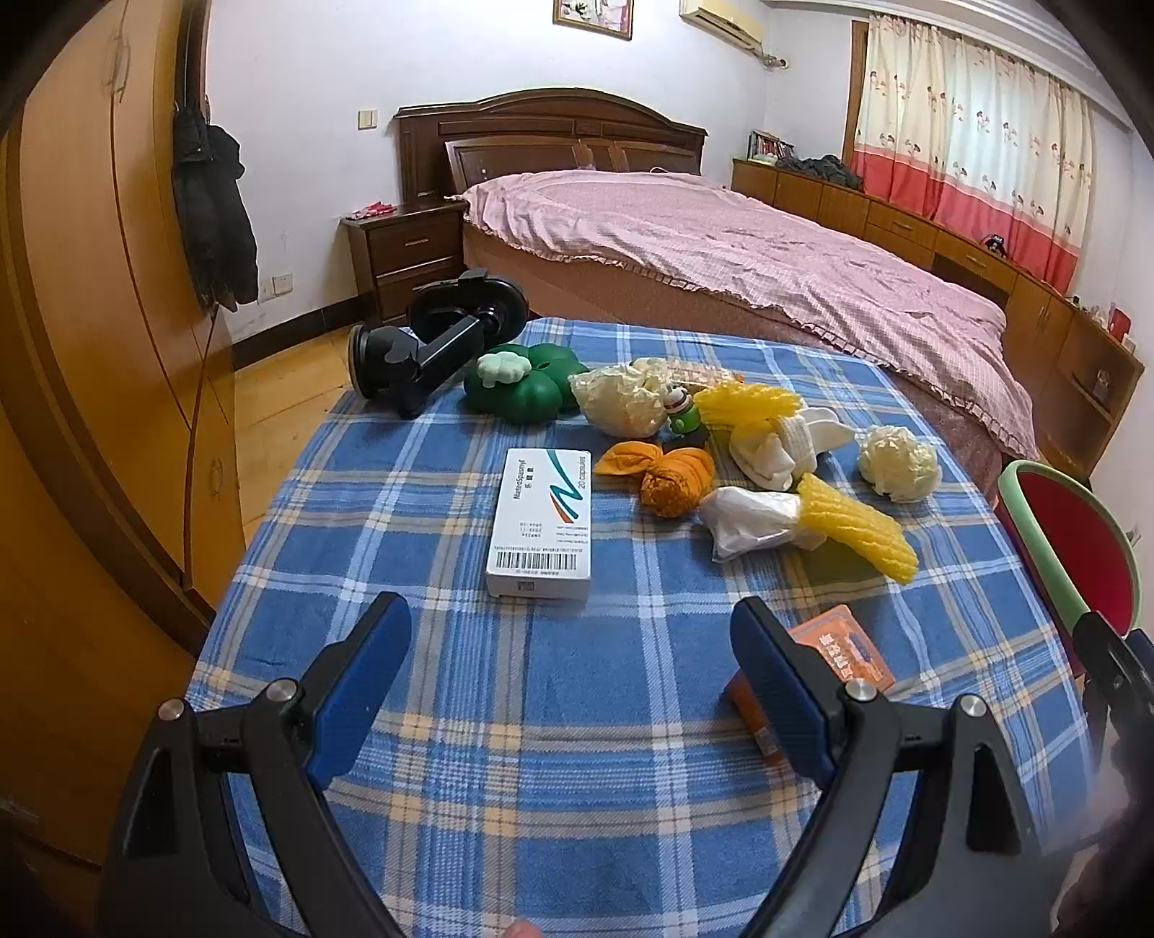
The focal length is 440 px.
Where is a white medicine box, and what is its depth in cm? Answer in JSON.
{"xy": [541, 519], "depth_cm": 22.3}
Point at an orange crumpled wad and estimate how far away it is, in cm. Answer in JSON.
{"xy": [667, 474], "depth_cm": 24.0}
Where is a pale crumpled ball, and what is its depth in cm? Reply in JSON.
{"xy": [899, 462], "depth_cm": 24.0}
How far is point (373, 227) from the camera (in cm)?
134.7
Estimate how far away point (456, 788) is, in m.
0.141
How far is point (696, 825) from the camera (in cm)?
12.9
